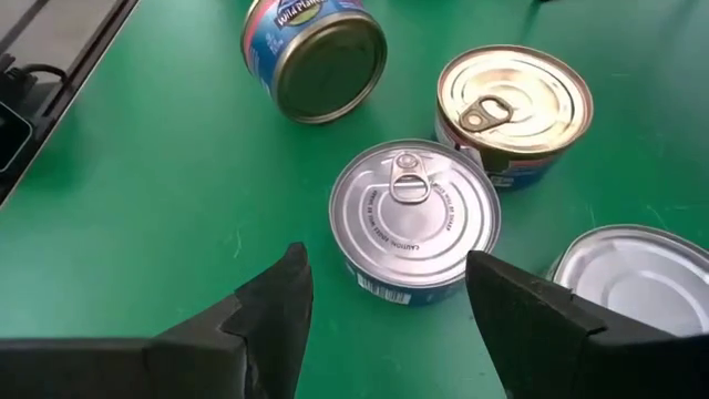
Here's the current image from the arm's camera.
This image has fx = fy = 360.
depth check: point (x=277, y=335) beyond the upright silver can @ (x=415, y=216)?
no
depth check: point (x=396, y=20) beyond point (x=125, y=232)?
yes
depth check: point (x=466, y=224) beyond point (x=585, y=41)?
no
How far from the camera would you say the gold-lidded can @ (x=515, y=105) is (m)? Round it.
0.20 m
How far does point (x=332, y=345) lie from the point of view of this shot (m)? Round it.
0.18 m
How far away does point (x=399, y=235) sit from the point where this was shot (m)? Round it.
0.18 m
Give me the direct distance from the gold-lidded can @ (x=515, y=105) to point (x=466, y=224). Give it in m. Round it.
0.08 m
